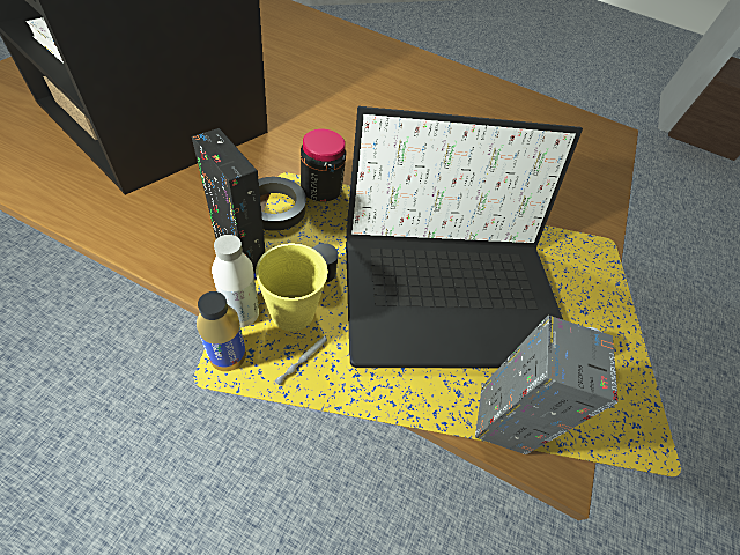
The distance between the lens and the laptop seen at (449, 236) is 28.2 inches.
The straight-line distance between the jar seen at (323, 164) and the laptop seen at (449, 236) is 9.6 inches.
The straight-line distance between pixel (241, 205) and pixel (472, 275) is 14.9 inches.
The jar seen at (323, 164) has a depth from the camera of 27.0 inches.
The camera sees pixel (420, 272) at a depth of 26.7 inches.
